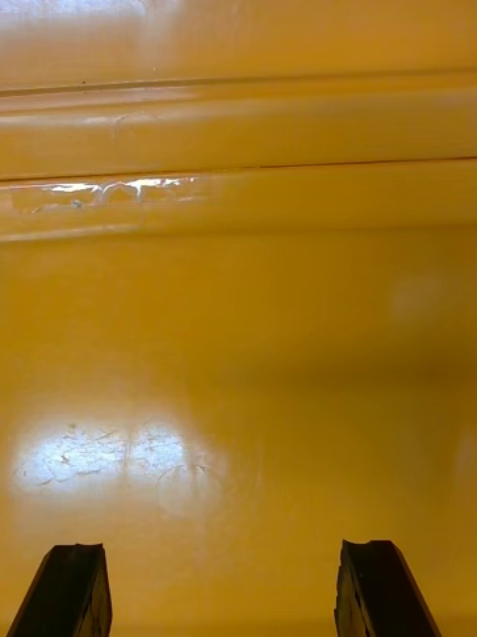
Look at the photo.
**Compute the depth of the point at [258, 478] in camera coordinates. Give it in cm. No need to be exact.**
About 24 centimetres.

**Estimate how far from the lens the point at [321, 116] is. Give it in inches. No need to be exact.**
Looks like 4 inches.

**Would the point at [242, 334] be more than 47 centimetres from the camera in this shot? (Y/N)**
N

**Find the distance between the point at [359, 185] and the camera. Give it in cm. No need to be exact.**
12 centimetres from the camera.

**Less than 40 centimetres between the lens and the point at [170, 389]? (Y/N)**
Y

